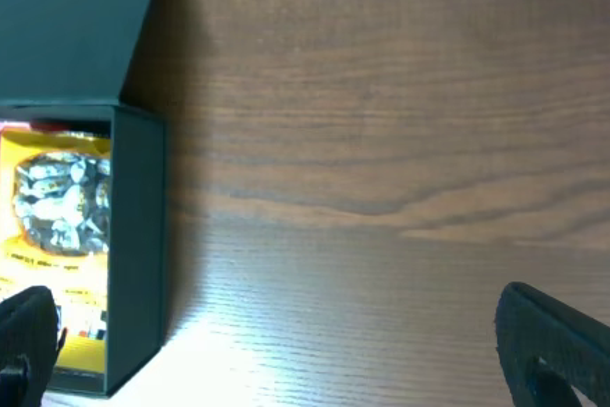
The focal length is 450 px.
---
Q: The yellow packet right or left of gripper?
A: left
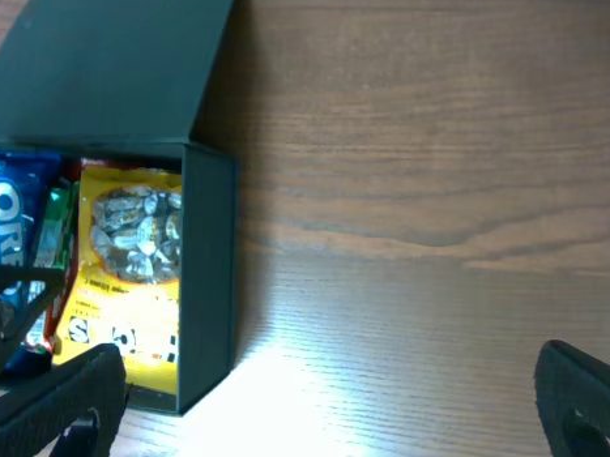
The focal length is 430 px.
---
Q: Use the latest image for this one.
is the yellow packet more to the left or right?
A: left
